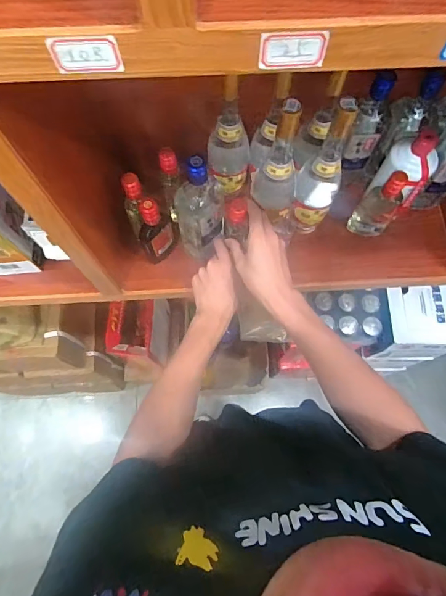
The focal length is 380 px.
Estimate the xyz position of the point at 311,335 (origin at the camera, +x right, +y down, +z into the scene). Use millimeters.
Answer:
(121, 51, 521)

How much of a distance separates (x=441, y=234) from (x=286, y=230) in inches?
12.78

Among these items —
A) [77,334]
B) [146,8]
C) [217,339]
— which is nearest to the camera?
[146,8]

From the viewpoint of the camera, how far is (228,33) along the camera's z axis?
239mm

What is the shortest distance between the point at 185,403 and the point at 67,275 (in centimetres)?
35.5

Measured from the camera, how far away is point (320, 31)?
0.239m

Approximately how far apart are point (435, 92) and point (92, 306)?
1.055 meters

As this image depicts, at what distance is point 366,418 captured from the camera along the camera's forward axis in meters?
0.491

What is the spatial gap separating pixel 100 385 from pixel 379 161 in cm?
122.0

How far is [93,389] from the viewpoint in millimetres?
1420

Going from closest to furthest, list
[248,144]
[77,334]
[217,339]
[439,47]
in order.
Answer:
[439,47]
[217,339]
[248,144]
[77,334]

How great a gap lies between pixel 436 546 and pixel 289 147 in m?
0.491

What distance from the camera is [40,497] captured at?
148.3 centimetres

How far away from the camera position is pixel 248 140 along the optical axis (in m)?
0.664

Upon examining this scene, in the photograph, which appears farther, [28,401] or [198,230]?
[28,401]

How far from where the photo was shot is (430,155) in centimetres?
60.3

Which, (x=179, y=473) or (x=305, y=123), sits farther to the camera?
(x=305, y=123)

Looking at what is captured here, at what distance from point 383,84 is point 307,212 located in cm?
21.9

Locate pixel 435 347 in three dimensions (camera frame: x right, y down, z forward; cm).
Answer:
(59.2, 13.6, 105.8)

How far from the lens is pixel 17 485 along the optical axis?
1523 mm

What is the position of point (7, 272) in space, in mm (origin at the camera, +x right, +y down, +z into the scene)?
(-388, -46, 686)

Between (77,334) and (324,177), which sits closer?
(324,177)

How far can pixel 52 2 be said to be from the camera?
0.797ft
